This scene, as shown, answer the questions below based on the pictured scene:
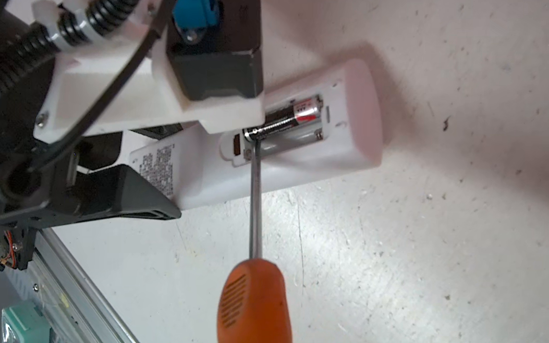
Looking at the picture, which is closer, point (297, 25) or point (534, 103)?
point (534, 103)

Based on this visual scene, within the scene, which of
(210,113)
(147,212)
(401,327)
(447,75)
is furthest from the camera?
(147,212)

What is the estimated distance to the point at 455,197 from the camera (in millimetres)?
162

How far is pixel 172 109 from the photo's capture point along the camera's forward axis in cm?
13.0

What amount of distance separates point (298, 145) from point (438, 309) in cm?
10.0

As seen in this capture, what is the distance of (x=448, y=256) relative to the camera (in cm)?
16.6

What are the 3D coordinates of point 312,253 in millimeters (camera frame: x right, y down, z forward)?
(21, 45, 204)

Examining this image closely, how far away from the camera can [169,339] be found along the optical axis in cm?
28.2

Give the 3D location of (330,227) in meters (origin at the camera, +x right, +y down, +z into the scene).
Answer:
(0.030, 0.030, 0.196)

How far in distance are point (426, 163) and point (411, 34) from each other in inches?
2.17

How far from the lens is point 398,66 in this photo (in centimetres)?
16.7

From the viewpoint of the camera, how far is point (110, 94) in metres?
0.11

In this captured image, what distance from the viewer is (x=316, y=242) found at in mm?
201

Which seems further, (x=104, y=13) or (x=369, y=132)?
(x=369, y=132)

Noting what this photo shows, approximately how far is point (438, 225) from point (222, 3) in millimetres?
130

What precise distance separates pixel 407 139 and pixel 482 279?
0.219ft

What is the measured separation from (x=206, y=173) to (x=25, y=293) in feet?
1.22

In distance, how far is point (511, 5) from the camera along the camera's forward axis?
14.4cm

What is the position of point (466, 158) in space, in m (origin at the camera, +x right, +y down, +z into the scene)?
(0.083, -0.005, 0.158)

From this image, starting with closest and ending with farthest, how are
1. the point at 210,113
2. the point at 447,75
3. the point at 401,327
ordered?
the point at 210,113
the point at 447,75
the point at 401,327

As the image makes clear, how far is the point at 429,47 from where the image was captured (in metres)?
0.16

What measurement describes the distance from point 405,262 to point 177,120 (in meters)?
0.13
